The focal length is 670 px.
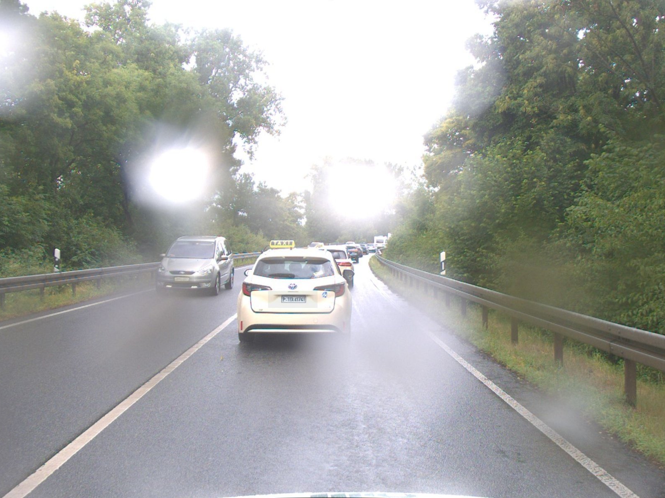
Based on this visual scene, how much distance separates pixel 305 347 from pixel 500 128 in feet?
48.9

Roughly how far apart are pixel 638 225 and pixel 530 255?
4569 mm

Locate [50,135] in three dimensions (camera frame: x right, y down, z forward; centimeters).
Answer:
(-941, -362, 2228)

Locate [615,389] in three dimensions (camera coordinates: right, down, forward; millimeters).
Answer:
(2983, 1411, 7096)

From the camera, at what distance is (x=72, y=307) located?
15755 millimetres

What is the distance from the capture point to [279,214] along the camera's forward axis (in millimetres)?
79728

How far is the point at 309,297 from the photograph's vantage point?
949 centimetres

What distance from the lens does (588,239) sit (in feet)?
41.7

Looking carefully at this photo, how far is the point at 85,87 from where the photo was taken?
79.5ft

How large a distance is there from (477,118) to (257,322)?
46.7 feet

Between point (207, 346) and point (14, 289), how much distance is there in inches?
260

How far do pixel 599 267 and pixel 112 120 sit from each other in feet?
85.2

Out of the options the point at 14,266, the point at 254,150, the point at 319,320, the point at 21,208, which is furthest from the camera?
the point at 254,150

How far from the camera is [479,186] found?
1805 cm

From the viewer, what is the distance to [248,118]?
222 feet

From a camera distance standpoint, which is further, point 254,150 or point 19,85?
point 254,150

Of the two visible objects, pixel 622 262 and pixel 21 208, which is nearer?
pixel 622 262

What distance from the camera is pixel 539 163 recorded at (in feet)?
58.0

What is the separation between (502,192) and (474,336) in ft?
25.8

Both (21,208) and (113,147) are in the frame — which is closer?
(21,208)

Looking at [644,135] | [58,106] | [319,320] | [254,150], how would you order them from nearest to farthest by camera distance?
[319,320]
[644,135]
[58,106]
[254,150]

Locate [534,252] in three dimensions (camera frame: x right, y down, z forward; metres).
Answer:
(5.36, 0.08, 17.80)

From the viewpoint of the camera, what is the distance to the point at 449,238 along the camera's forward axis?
2134 centimetres
